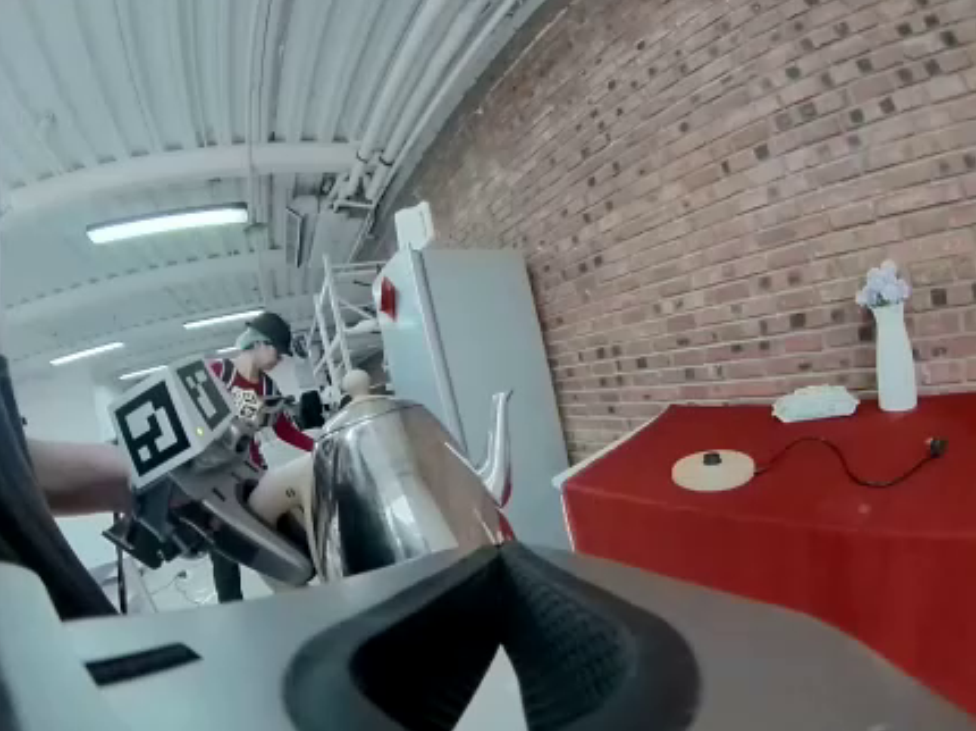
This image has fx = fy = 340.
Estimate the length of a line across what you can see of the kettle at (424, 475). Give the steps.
Actual size: about 14.9 cm
Opposite edges: (313, 477), (508, 474)
Size in pixels = sqrt((508 - 313)^2 + (477 - 474)^2) = 195 px
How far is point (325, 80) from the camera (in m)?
1.622
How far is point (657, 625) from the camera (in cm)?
6.2
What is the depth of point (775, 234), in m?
0.737
